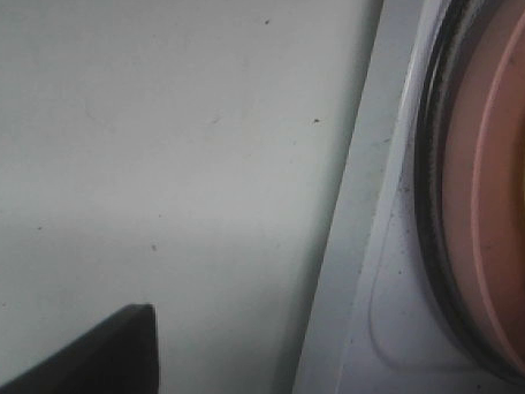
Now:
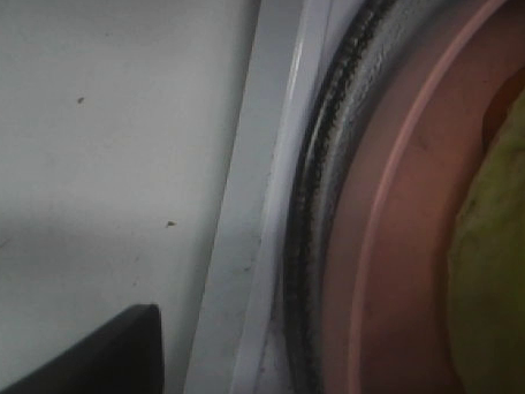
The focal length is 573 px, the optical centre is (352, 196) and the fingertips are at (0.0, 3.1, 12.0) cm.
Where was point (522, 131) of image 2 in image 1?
out of view
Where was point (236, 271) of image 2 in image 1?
[376, 143]
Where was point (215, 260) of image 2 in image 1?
[355, 143]
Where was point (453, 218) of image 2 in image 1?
out of view
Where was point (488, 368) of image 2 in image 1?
out of view
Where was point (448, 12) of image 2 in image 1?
out of view
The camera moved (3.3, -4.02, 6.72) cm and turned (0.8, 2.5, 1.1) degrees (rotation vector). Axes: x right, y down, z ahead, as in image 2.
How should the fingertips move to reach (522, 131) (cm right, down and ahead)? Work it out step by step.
Same point in image 1: out of view, so can't triangulate
Depth by eye ≈ 19.4 cm
Right of the camera = (x - centre x) * depth / focal length = (522 - 352) * 19.4 / 573 = 5.8 cm
Down from the camera = (y - centre y) * depth / focal length = (131 - 196) * 19.4 / 573 = -2.2 cm
Offset = (right, down, depth) - fingertips = (5.8, -2.2, 19.4) - (0.0, 3.1, 12.0) = (5.8, -5.3, 7.4) cm
Between the fingers? no
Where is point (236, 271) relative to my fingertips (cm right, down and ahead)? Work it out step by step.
Same point in image 1: (376, 143)
Lens distortion: small
Without the rotation = (376, 143) rotated by (-0.8, -2.5, -1.1) degrees = (350, 151)
Shift in y = 151 - 271 = -120 px
Pixels from centre = 151 - 196 = -45 px
Depth = (focal length * move down - pixels from centre * move ahead) / shift = (573 * (-4.02) - (-45) * 6.72) / (-120) = (-2303.46 - (-302.4)) / (-120) = -2001.06 / (-120) = 16.7 cm
Right of the camera = (x - centre x) * depth / focal length = (236 - 352) * 16.7 / 573 = -3.4 cm
Down from the camera = (y - centre y) * depth / focal length = (271 - 196) * 16.7 / 573 = 2.2 cm
Offset = (right, down, depth) - fingertips = (-3.4, 2.2, 16.7) - (0.0, 3.1, 12.0) = (-3.4, -0.9, 4.7) cm
Between the fingers? no
